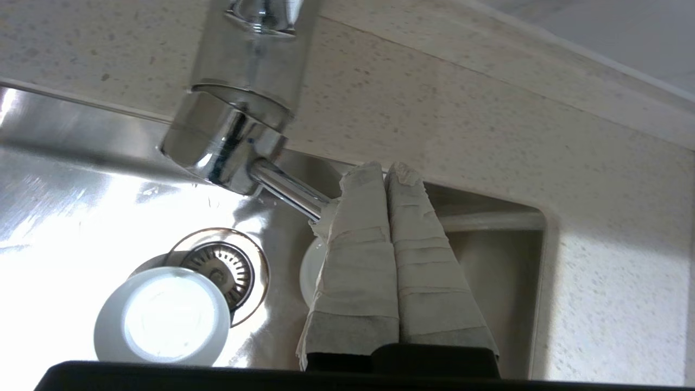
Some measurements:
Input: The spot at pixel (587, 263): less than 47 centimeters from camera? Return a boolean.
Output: true
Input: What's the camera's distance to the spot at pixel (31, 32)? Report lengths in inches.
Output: 6.8 inches
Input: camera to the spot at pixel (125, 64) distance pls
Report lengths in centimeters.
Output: 18.5 centimeters
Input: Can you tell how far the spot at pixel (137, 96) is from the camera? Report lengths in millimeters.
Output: 187 millimeters
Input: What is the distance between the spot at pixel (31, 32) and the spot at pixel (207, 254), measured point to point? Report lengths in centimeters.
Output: 28.0 centimeters
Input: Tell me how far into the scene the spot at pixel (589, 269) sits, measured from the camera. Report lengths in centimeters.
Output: 29.0 centimeters
